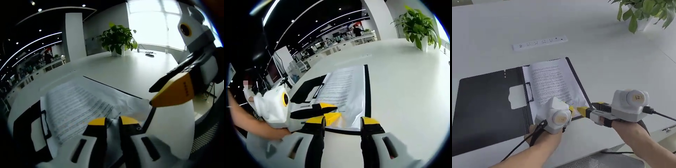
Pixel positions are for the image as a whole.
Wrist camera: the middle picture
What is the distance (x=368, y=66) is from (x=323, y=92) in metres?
0.24

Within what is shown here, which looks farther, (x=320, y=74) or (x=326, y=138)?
(x=320, y=74)

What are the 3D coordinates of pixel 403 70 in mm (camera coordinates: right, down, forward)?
(242, -57, 207)

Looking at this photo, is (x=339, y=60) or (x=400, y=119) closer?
(x=400, y=119)

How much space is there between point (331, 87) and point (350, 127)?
0.617ft

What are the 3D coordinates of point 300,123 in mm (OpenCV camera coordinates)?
(-86, 80, 123)

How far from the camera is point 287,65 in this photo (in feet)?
10.88

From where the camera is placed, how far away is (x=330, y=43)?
4.94 m

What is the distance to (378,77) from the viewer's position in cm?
24.4

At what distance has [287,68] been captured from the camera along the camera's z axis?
10.911ft

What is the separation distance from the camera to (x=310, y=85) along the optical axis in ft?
1.45

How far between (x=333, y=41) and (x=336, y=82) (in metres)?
5.84

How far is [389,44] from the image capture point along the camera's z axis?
0.53 metres

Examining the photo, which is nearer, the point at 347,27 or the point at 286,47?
the point at 286,47

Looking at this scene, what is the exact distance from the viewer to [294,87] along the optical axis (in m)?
0.59

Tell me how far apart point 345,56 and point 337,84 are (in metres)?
0.44

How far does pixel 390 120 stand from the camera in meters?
0.12

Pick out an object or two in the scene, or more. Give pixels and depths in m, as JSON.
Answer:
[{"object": "page", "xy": [345, 88], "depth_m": 0.260}]
